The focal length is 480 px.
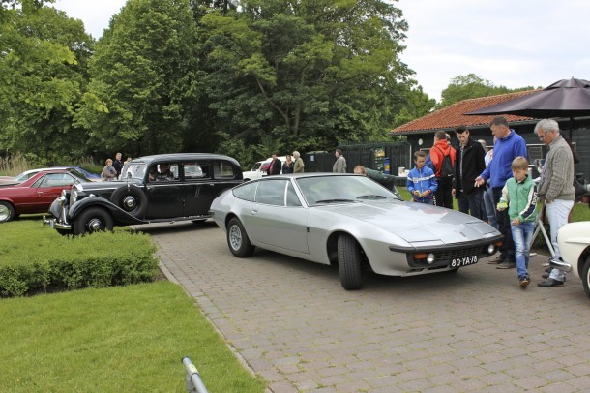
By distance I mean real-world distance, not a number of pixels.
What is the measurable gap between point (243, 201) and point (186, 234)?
12.8ft

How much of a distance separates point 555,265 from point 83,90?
39.7 meters

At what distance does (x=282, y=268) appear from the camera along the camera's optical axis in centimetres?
746

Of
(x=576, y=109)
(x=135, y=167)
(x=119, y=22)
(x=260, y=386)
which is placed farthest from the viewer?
(x=119, y=22)

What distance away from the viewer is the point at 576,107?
745cm

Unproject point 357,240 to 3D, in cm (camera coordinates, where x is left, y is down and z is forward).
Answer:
(-74, 52, 570)

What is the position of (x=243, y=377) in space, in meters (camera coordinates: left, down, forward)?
(0.39, 1.36, 3.63)

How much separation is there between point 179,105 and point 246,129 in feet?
16.8

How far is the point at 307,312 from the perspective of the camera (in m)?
5.26

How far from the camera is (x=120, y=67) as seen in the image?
31.8 m

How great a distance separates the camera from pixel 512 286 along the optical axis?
5965 mm

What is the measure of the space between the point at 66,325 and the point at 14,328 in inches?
19.9

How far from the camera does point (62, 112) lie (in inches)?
1511

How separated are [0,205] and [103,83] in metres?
18.9

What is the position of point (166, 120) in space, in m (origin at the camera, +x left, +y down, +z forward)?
(9.40, -5.57, 35.34)

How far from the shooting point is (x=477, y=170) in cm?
793

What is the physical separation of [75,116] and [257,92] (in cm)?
1350

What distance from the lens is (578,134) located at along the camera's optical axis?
69.1ft

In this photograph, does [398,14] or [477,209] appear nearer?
[477,209]

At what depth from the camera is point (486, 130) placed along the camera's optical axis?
24.7 m

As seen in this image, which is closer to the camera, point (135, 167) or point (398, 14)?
point (135, 167)

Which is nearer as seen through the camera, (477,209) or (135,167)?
(477,209)

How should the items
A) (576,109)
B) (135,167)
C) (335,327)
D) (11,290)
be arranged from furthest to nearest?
(135,167) → (576,109) → (11,290) → (335,327)
